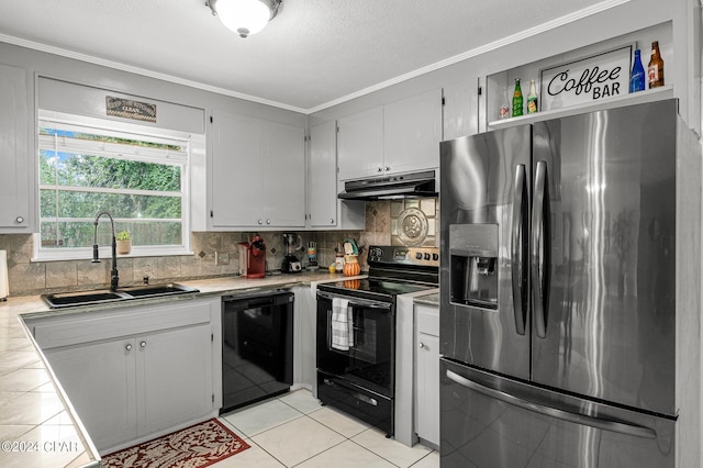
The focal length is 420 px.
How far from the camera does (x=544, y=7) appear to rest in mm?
2039

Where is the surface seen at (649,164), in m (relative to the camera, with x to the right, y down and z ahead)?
(0.97, -0.23, 1.38)

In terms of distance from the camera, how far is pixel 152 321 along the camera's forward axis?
2.53m

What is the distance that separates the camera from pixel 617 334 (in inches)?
56.7

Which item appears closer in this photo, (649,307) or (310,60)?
(649,307)

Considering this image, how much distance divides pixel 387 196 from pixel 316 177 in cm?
82

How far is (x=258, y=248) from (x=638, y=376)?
2.66 metres

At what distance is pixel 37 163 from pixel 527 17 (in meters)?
2.78

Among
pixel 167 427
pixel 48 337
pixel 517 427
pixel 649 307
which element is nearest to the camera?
pixel 649 307

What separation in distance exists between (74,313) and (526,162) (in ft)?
7.73

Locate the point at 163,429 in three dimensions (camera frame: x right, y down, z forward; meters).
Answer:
(-1.16, 1.20, 2.60)

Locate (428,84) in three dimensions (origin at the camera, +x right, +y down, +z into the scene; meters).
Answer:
(0.51, -0.99, 2.80)

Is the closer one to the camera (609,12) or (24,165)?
(609,12)

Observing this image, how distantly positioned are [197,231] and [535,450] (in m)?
2.63

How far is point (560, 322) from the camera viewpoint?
1563 millimetres

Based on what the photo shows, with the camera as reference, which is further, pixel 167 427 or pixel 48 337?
pixel 167 427

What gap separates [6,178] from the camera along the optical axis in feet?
7.55

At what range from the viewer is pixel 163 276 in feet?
10.4

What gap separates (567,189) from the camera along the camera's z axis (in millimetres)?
1551

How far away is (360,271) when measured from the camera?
144 inches

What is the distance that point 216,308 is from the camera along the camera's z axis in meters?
2.82

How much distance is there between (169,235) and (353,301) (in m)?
1.61

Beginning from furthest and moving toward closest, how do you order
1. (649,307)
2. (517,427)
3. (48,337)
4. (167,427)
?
(167,427), (48,337), (517,427), (649,307)
